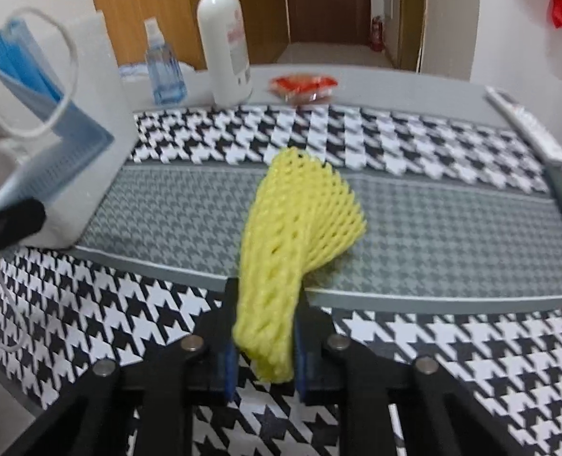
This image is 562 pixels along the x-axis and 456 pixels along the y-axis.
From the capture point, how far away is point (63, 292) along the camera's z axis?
0.554ft

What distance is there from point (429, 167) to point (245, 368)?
21.7 centimetres

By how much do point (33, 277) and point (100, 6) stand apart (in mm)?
1655

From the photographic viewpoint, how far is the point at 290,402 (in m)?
0.124

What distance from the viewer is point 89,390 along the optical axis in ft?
0.178

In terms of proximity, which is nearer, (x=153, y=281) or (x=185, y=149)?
(x=153, y=281)

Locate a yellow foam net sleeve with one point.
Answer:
[292, 220]

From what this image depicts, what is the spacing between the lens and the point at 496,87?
0.918 metres

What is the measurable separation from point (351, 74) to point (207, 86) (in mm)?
220

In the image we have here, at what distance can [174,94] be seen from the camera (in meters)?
0.364

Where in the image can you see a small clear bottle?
(163, 68)

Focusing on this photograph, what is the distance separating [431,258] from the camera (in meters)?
0.172

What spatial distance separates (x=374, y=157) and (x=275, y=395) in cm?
20.6

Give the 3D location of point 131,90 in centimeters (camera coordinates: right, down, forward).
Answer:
(-26.9, -24.7, 43.7)

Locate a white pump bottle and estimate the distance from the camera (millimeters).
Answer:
(223,44), 270 millimeters

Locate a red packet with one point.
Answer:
[301,85]

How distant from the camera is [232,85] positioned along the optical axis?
1.017 feet

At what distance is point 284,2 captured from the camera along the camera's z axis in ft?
9.175

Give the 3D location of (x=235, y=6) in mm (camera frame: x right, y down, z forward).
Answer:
(-47, -250, 258)

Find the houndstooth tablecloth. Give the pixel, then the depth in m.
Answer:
[454,344], 0.133 m

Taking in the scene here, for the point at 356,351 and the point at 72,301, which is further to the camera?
the point at 72,301
